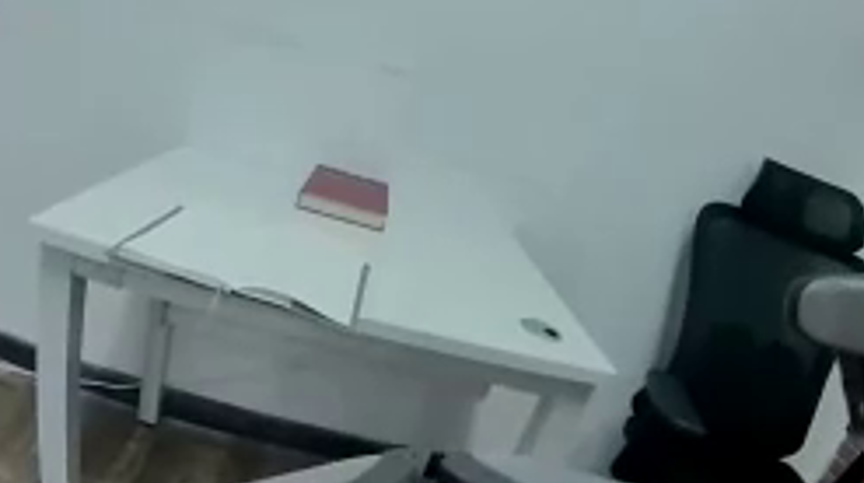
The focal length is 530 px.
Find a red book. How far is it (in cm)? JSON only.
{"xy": [344, 197], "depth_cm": 99.1}
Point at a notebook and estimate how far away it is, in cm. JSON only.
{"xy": [239, 253], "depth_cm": 67.6}
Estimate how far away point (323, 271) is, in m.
0.71
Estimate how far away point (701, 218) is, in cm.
122.1
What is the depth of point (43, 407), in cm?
66.5
